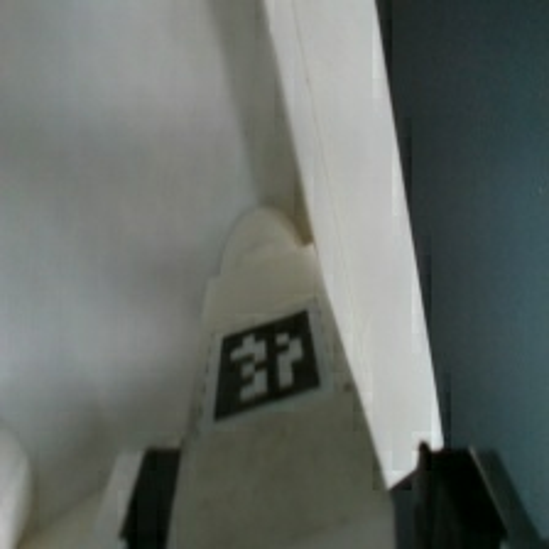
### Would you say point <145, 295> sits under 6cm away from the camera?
No.

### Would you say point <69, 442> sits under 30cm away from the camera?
Yes.

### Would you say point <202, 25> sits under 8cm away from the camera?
No.

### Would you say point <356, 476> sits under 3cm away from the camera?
No.

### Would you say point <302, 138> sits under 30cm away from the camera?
Yes.

